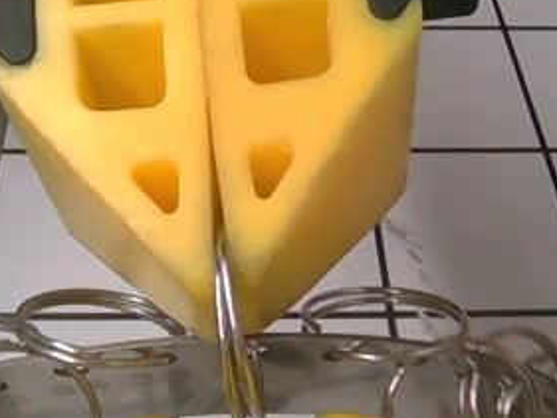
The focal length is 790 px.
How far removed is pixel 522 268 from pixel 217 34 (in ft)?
1.10

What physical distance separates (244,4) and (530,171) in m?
0.37

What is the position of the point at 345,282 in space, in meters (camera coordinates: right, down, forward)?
(0.032, 0.035, 0.382)

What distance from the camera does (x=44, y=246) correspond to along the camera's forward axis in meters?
0.38

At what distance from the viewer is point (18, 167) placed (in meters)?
0.41

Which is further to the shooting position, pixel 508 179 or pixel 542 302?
pixel 508 179

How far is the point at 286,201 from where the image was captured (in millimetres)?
84

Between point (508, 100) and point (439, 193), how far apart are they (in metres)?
0.09

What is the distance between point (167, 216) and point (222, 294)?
0.033ft

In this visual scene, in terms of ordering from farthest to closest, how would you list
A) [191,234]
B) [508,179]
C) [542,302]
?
[508,179], [542,302], [191,234]

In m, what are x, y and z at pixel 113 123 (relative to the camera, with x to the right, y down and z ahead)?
(-0.018, -0.010, 0.086)

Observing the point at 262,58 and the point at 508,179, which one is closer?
the point at 262,58

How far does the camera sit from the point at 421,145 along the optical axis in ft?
1.43

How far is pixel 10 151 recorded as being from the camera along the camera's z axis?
1.365 ft

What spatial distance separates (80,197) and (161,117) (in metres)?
0.01

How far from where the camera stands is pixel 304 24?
0.298 feet

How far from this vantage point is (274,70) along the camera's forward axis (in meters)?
0.10

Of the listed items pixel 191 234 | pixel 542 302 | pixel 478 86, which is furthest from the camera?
pixel 478 86

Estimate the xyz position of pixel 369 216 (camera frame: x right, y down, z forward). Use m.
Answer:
(0.012, 0.001, 0.102)

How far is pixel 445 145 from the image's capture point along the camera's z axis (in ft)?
1.44

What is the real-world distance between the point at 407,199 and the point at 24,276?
197 millimetres

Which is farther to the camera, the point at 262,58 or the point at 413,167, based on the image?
the point at 413,167

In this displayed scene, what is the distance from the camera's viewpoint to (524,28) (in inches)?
19.63
